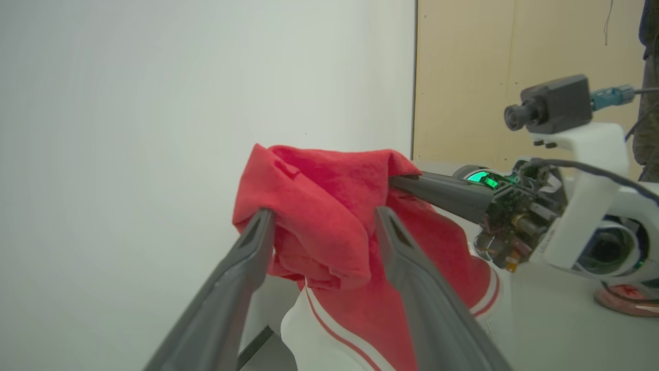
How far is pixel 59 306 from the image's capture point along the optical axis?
35.6 cm

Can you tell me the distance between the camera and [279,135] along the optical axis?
0.734m

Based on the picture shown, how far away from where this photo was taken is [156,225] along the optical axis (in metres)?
0.472

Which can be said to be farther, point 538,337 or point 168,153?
point 538,337

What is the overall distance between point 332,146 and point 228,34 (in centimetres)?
53.3

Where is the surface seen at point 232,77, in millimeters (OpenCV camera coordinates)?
(-226, -238, 579)

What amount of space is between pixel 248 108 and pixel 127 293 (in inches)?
18.10

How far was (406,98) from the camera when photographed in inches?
66.81

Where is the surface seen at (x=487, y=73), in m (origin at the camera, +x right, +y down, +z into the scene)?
(1.007, -0.677, 1.579)

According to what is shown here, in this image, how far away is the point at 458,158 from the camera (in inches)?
70.63

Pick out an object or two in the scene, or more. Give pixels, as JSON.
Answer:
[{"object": "clothing", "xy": [319, 227]}]

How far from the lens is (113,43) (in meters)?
0.381

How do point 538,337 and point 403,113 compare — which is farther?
point 403,113

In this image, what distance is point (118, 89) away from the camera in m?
0.397

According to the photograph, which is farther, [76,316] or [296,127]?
[296,127]

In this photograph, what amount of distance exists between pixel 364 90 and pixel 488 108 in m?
0.991

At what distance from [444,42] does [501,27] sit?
1.069 feet

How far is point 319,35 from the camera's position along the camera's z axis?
84.8 centimetres
